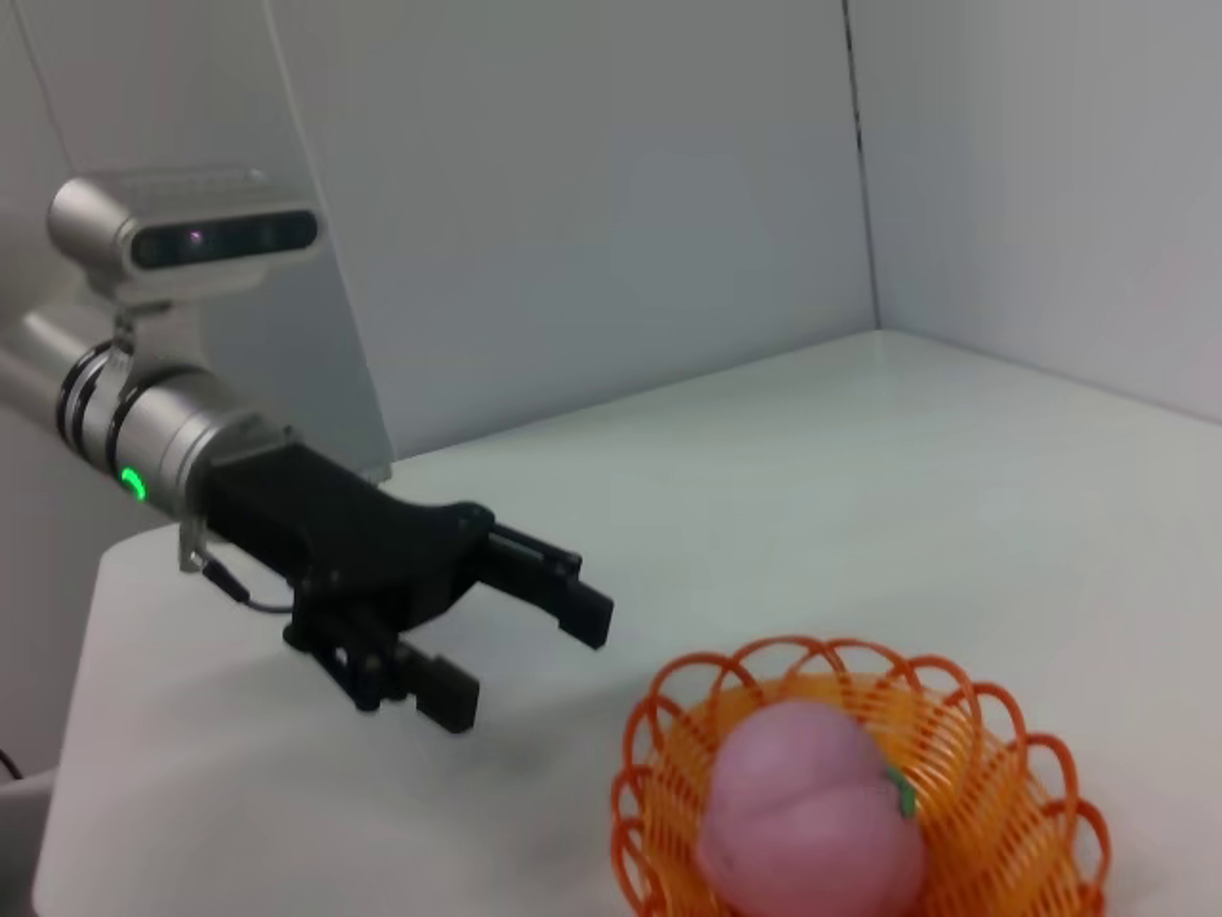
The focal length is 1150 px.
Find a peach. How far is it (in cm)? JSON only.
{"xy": [806, 831], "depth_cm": 29.4}
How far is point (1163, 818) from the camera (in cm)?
35.2
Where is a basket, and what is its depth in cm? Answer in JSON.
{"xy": [993, 755], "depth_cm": 34.5}
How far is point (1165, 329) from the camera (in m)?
0.652
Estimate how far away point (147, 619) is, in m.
0.634
